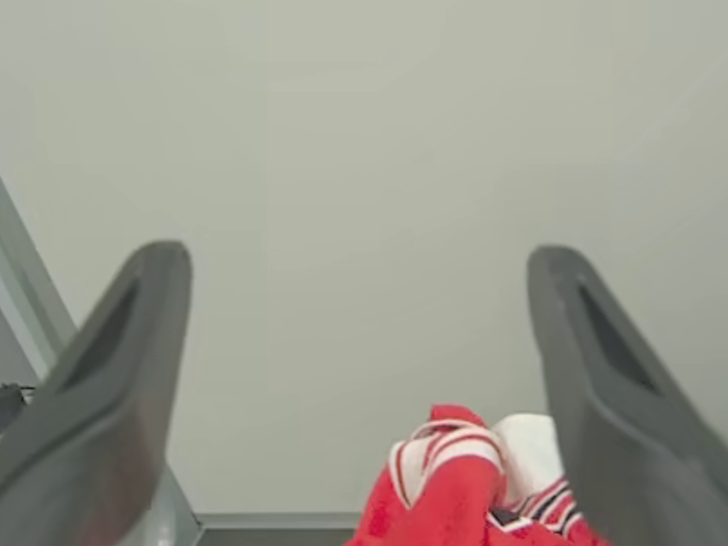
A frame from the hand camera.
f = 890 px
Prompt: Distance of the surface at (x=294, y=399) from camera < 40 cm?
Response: No

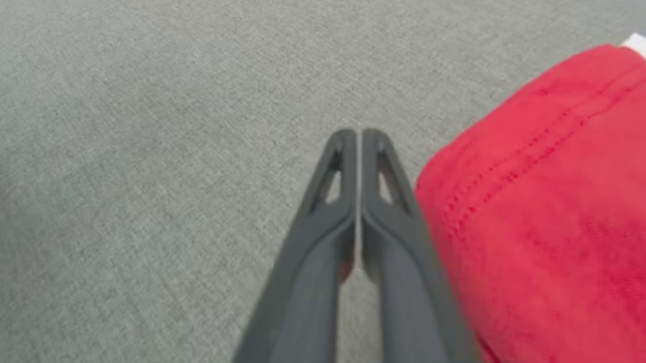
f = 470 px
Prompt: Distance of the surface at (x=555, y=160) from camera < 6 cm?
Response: No

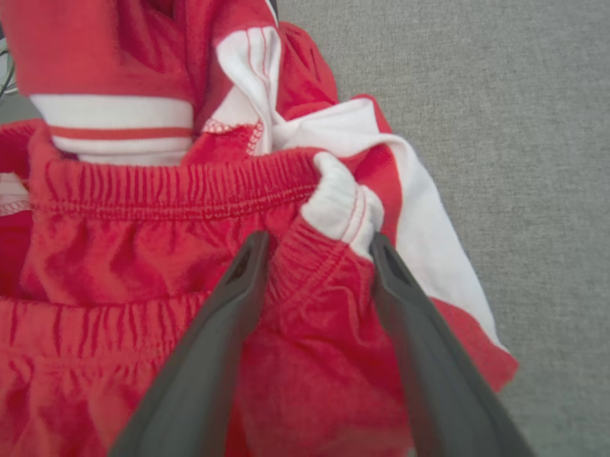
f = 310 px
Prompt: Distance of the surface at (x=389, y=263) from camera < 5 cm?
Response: No

